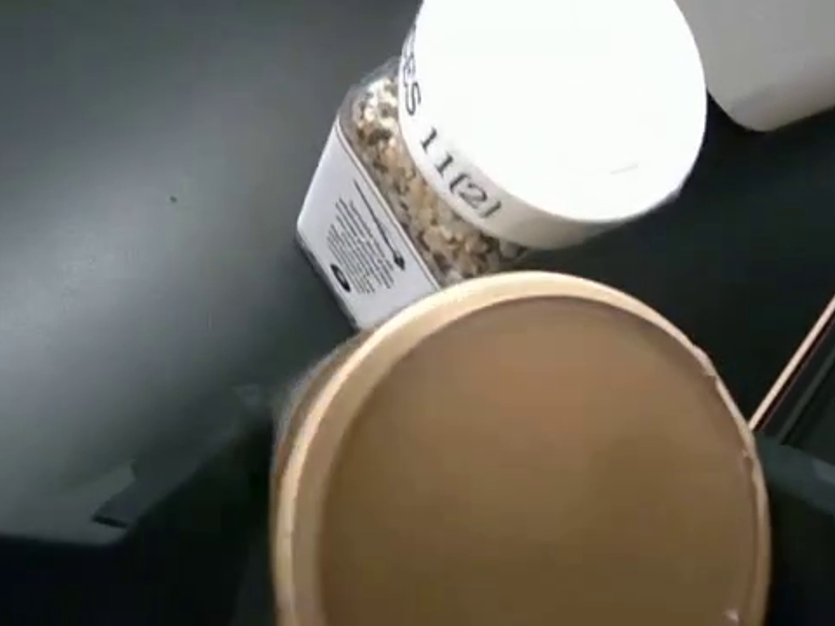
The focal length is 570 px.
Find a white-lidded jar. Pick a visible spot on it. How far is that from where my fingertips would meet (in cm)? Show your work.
Where the fingertips would meet: at (445, 421), depth ≈ 11.0 cm
White-lidded jar: at (514, 139), depth ≈ 7.4 cm
Forward = object depth − fingertip depth = 7.4 − 11.0 = -3.6 cm
Right of the fingertips ≈ 0.6 cm
Down from the fingertips ≈ -4.3 cm
Distance = √(forward² + right² + down²) = √((-3.6)² + 0.6² + (-4.3)²) = 5.6 cm
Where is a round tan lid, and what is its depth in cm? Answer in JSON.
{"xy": [521, 484], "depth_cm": 6.6}
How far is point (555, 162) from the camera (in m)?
0.075
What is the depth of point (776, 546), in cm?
6.7
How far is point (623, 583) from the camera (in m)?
0.066
